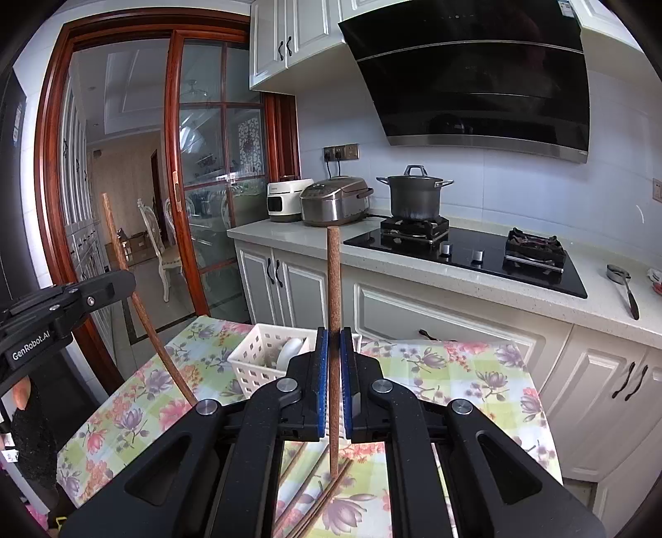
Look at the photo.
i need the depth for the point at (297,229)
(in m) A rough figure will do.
about 1.17 m
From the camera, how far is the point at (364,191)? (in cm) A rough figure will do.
about 117 cm
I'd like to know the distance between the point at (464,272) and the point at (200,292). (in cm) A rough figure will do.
about 137 cm
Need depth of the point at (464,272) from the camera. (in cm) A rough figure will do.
about 60 cm
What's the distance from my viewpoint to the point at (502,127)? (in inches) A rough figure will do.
about 27 in
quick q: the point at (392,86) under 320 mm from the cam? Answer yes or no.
no
